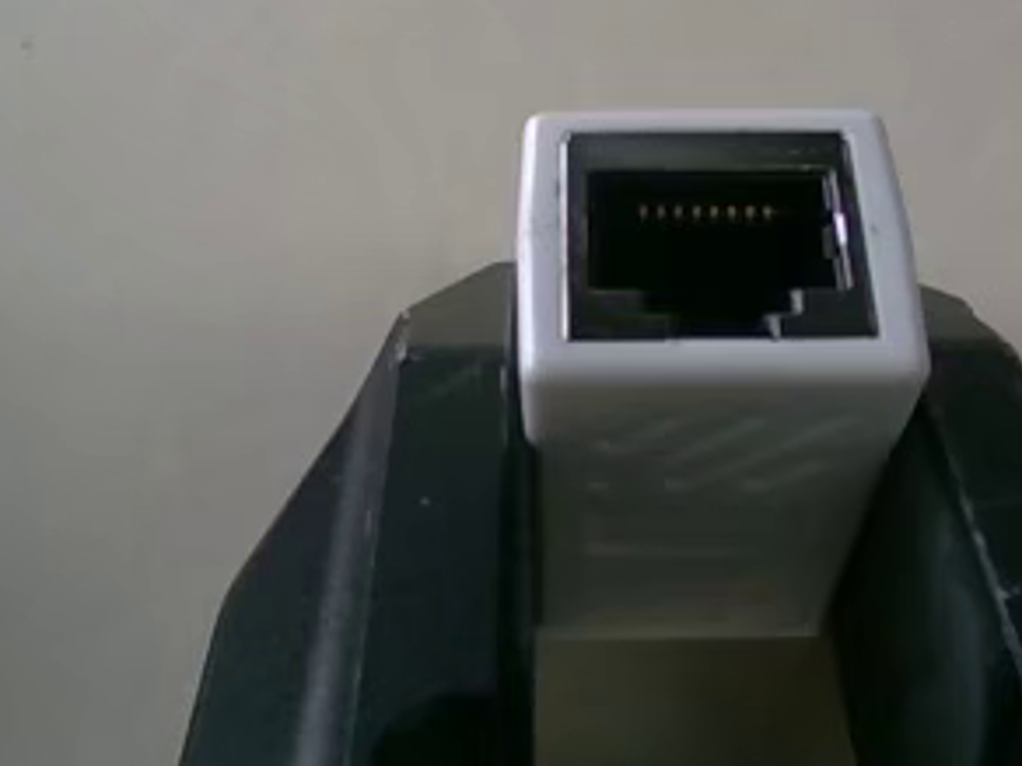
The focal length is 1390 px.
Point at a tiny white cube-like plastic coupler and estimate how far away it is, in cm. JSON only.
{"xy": [719, 334], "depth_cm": 7.1}
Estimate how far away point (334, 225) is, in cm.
11.4
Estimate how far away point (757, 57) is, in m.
0.122
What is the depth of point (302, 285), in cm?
11.2
